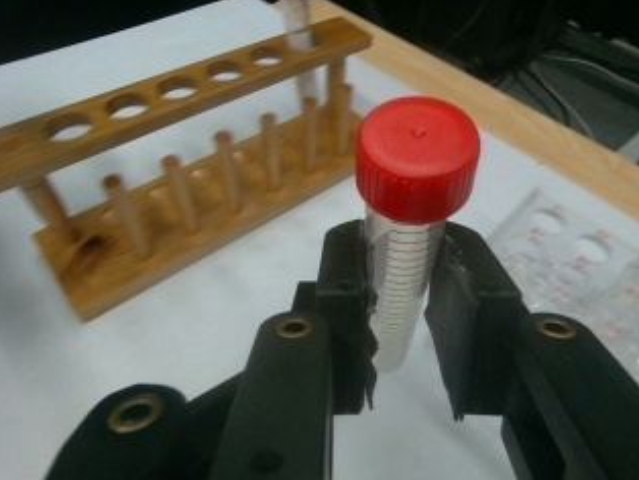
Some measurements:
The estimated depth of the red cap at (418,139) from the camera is 5.9 centimetres.
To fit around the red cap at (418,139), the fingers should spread 1.6 centimetres.
